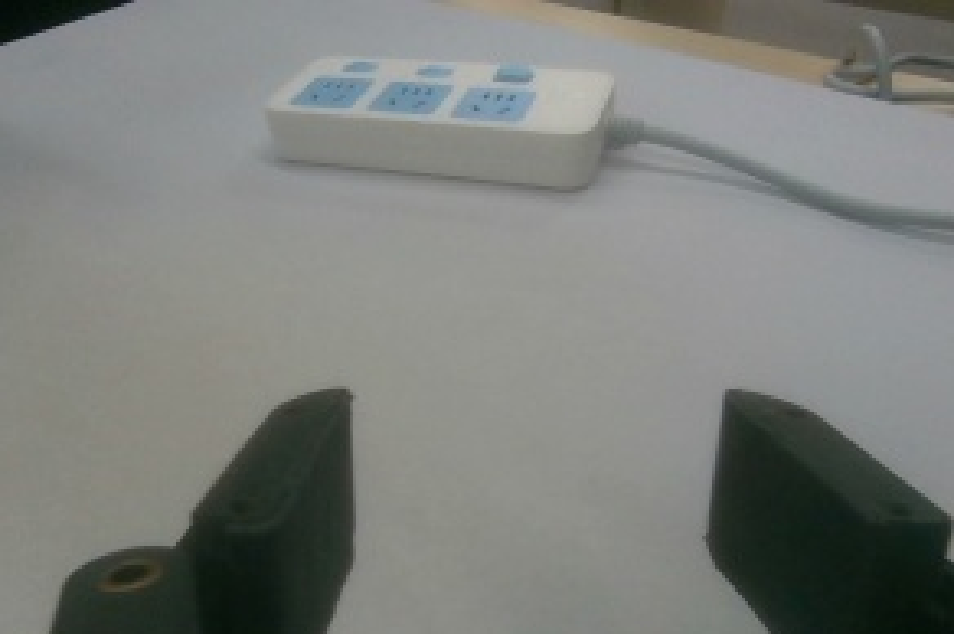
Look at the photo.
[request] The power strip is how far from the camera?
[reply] 322 millimeters.
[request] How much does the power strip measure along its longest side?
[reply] 164 millimeters.
